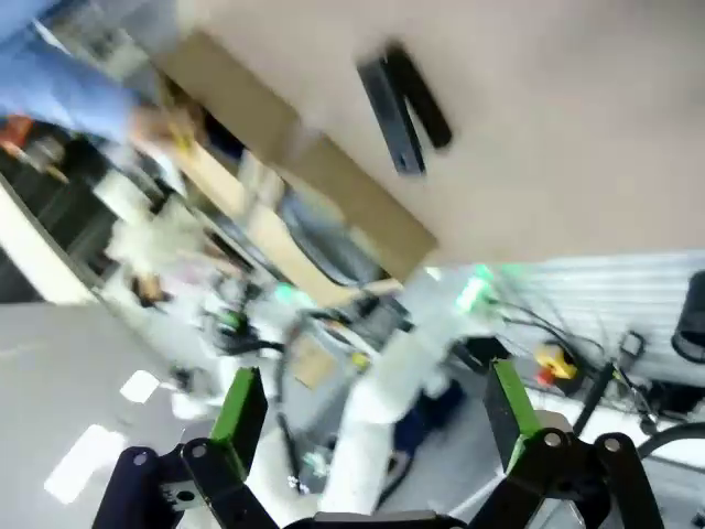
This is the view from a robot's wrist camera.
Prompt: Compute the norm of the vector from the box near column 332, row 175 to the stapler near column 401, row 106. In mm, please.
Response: approximately 223 millimeters

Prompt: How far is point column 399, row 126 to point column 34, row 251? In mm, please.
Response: approximately 5559 millimeters

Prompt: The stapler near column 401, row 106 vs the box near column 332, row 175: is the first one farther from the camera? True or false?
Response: false

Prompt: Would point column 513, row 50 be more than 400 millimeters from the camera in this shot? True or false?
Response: false

